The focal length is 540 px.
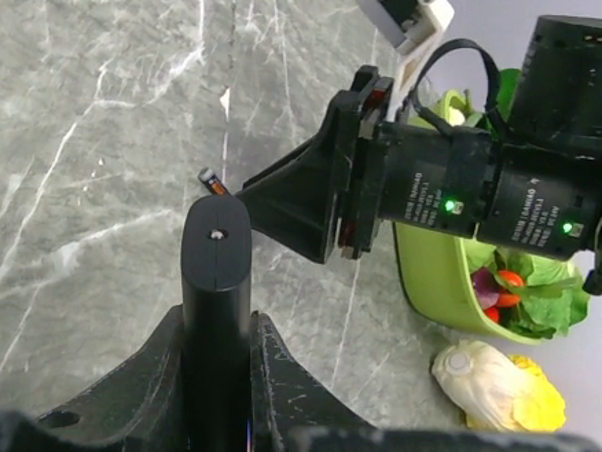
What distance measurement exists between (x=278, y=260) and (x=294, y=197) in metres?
0.106

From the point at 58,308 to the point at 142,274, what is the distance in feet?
0.192

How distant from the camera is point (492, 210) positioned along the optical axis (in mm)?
289

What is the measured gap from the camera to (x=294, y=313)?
1.389ft

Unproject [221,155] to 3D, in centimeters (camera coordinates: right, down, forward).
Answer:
(-5.8, -5.0, 38.9)

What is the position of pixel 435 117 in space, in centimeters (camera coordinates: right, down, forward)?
(7.4, -6.0, 31.3)

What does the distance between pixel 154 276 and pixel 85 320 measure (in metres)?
0.055

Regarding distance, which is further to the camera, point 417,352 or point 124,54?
point 417,352

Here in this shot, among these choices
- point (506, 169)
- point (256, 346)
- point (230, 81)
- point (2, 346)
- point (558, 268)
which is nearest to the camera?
point (256, 346)

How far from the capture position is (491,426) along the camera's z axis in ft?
2.032

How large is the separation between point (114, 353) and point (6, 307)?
0.064 meters

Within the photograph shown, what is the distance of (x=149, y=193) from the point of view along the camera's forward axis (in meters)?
0.321

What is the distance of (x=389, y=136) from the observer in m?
0.284

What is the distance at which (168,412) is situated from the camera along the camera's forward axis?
8.0 cm

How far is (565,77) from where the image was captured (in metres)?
0.259

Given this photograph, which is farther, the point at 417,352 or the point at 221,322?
the point at 417,352

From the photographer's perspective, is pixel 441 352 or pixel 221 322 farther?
pixel 441 352

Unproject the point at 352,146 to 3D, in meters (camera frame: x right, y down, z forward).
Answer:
(0.026, -0.041, 0.285)

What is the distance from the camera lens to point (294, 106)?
1.618 ft

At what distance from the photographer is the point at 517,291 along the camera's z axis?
0.615 meters

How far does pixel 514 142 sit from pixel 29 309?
25.4 centimetres

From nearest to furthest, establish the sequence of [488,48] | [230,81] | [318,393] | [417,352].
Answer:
[318,393]
[230,81]
[417,352]
[488,48]

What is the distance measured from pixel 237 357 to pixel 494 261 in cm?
67.0
